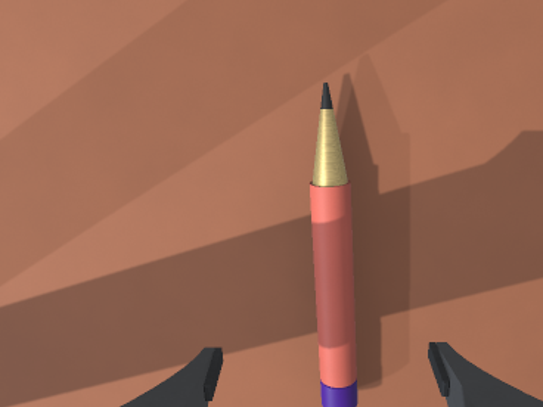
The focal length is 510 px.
From the spot at pixel (x=114, y=173), how far is the marker at (x=334, y=266)? Tell me briefly. -> Close to 0.104 m.
the depth at the spot at pixel (x=114, y=173)? Tell me briefly. -> About 0.229 m.
How far into the scene is the marker at (x=334, y=266), counting from the camera? Tell me briefly. -> Its depth is about 0.213 m.
Please tell me the depth of the spot at pixel (x=186, y=152) as seen from the camera. Tell me briefly. -> The camera is 0.224 m from the spot at pixel (x=186, y=152).
Camera distance of the spot at pixel (x=99, y=133)? Tell me briefly. -> Around 0.225 m.
